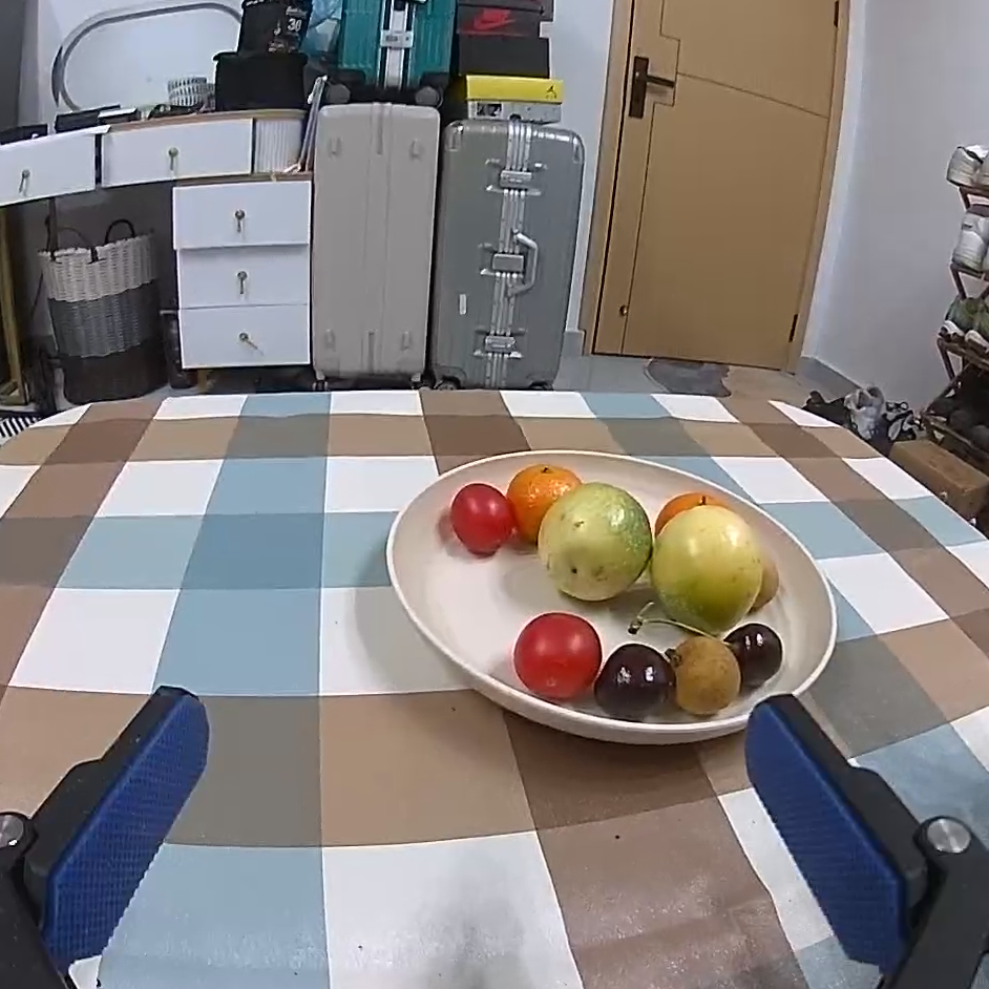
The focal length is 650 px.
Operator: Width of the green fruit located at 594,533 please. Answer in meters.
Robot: 0.050
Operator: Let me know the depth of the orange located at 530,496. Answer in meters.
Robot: 0.316
